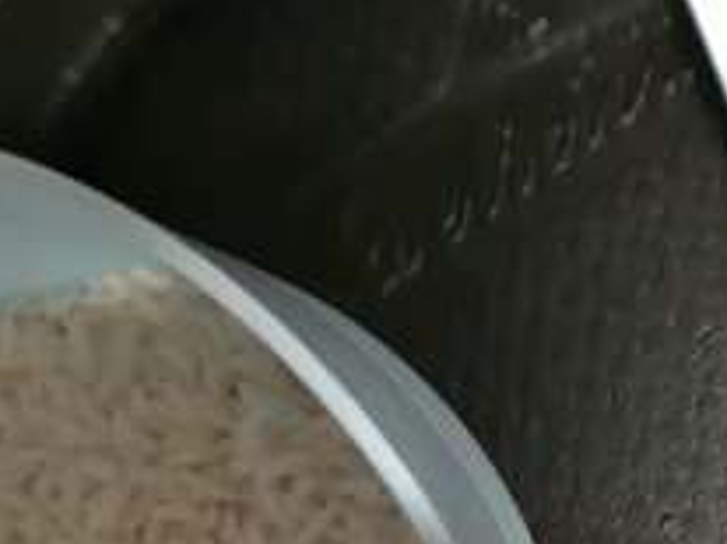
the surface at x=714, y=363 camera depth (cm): 17.2
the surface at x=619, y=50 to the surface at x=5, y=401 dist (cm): 10.6
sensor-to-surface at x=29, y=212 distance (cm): 12.5
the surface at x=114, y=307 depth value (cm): 12.6
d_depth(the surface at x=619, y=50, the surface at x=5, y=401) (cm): 5.2
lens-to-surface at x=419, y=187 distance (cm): 18.4
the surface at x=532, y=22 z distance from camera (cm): 18.4
